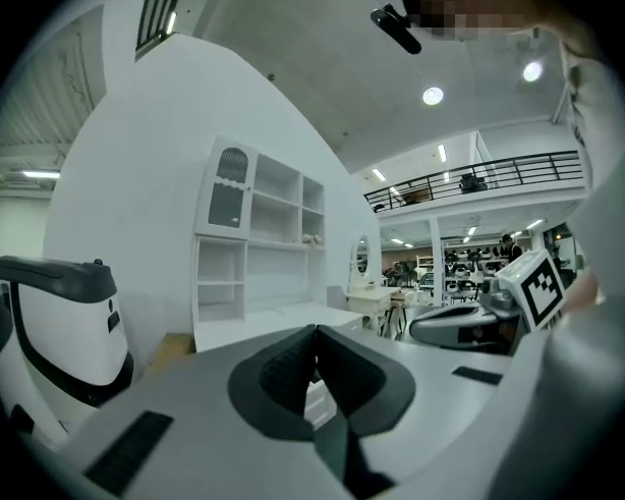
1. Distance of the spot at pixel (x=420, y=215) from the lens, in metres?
3.422 metres.
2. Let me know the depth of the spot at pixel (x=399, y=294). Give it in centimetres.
179.2 centimetres.
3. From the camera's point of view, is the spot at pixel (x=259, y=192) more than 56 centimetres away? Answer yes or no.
Yes.
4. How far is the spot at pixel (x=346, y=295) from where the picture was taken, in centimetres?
173.2 centimetres.
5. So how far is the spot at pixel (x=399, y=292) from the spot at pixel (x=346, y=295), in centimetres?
77.0 centimetres.
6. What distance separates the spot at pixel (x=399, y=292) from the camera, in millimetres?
1843 millimetres.
